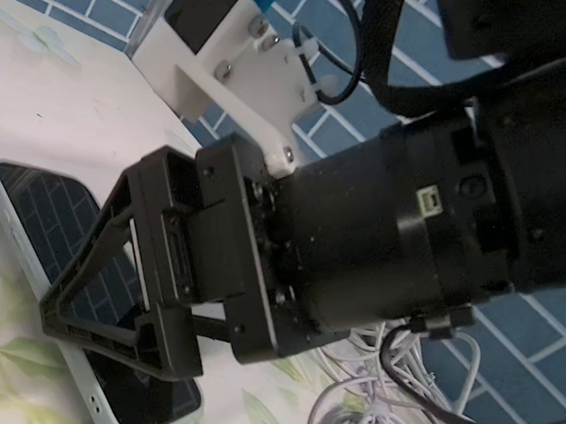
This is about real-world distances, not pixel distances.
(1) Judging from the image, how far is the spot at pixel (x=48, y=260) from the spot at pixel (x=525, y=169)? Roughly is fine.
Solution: 18 cm.
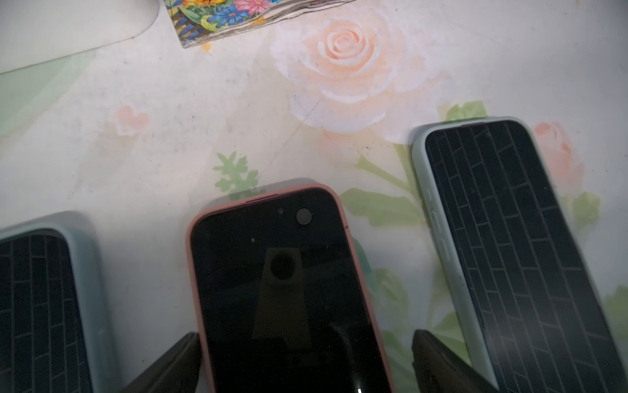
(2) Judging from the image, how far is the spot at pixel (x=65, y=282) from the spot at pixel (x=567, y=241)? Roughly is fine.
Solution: 24 cm.
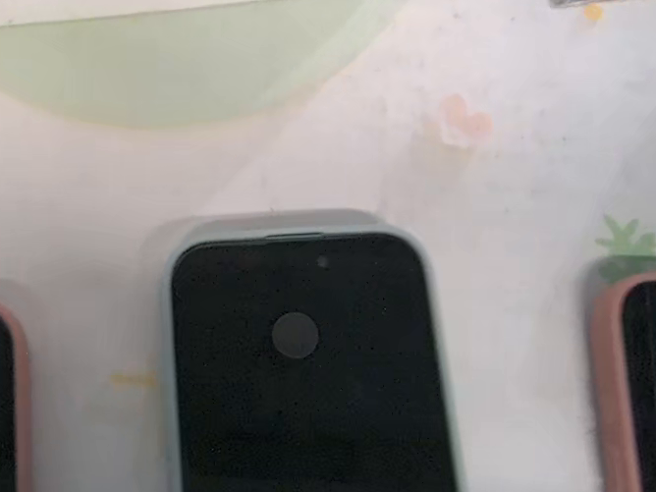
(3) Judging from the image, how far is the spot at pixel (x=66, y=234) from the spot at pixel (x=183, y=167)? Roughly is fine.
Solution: 4 cm.
